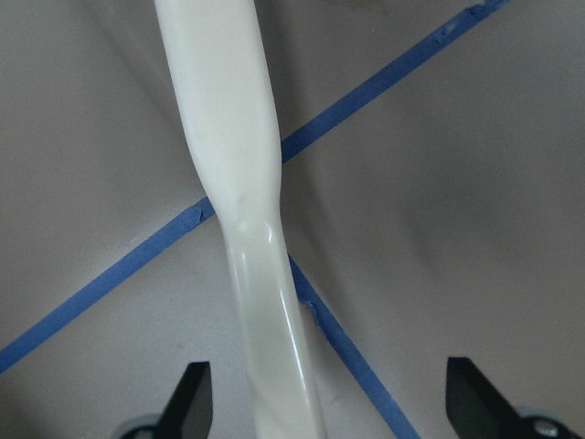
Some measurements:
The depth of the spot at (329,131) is 22.0 cm.
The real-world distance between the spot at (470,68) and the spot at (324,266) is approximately 12.7 cm.
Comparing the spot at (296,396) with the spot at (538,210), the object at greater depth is the spot at (538,210).
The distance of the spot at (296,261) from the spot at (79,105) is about 13.9 cm.
